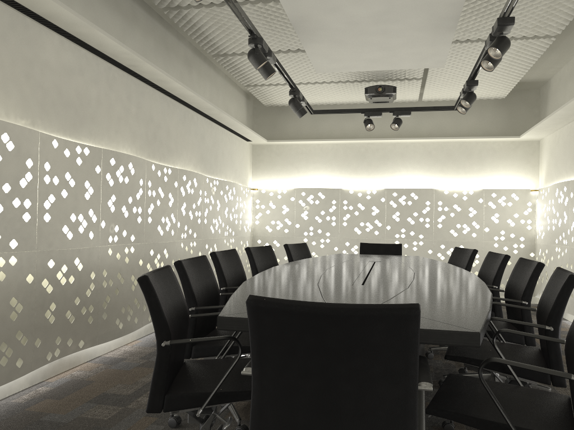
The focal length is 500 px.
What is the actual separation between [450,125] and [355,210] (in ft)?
5.37

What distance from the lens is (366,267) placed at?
10.6 ft

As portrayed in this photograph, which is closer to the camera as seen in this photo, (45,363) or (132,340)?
(45,363)

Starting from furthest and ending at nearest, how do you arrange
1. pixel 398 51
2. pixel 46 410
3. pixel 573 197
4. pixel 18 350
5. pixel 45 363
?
pixel 573 197, pixel 398 51, pixel 45 363, pixel 18 350, pixel 46 410

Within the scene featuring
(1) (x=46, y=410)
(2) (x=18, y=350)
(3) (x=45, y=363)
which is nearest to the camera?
(1) (x=46, y=410)

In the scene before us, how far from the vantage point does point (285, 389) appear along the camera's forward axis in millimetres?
1230

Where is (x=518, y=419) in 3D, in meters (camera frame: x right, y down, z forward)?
(0.67, 0.59, 1.44)

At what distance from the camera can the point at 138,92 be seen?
3.86 m

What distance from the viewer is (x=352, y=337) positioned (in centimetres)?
115

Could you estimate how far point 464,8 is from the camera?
11.7ft

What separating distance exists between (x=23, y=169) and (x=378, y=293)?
192 cm

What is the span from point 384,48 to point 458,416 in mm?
2637

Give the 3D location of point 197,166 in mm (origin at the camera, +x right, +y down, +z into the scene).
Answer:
(-906, -497, 5040)

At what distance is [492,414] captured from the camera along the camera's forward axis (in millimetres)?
1465

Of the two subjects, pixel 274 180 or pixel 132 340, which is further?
pixel 274 180

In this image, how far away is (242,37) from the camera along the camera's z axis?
4.18 meters

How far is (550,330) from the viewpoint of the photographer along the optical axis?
1968 millimetres

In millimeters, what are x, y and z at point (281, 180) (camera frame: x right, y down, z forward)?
(-73, -482, 6846)

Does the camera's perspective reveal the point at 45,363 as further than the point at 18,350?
Yes

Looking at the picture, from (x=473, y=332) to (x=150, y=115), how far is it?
11.1ft

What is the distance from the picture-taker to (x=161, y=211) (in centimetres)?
412

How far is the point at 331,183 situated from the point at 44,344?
14.8 feet

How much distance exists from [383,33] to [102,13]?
1893 millimetres
